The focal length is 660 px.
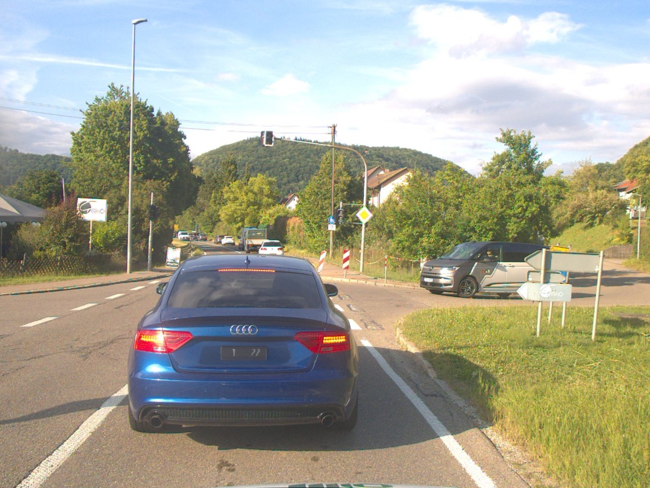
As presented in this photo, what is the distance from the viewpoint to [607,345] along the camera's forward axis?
37.1 feet

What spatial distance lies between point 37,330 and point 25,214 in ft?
86.0

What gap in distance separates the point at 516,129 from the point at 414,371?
2324 centimetres

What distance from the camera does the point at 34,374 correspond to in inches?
295

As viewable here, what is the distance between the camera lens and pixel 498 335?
1103 centimetres

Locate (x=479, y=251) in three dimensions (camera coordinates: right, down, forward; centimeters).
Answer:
(562, 25, 2398)

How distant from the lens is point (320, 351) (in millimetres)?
4558

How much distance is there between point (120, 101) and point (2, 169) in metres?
23.2

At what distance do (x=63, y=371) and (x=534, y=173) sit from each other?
25943mm

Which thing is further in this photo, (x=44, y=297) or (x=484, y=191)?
(x=484, y=191)

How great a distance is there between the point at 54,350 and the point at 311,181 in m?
48.5

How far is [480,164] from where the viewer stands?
96.1 ft

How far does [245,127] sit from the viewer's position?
48.8 metres

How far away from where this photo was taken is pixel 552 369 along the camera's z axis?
799cm

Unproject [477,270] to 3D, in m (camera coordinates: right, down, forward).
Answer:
(5.02, 0.83, 21.74)

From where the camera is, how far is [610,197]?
6817 cm

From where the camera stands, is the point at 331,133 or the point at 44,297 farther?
the point at 331,133

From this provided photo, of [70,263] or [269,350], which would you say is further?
[70,263]

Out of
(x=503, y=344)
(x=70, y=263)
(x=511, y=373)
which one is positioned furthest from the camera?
(x=70, y=263)

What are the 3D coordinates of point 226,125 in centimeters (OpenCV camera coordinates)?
(-731, -834, 4825)

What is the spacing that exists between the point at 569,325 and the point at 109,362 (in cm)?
904

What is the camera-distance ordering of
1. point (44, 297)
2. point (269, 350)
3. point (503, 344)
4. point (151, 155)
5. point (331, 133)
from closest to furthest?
point (269, 350), point (503, 344), point (44, 297), point (331, 133), point (151, 155)

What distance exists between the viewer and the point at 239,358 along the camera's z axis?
450 cm
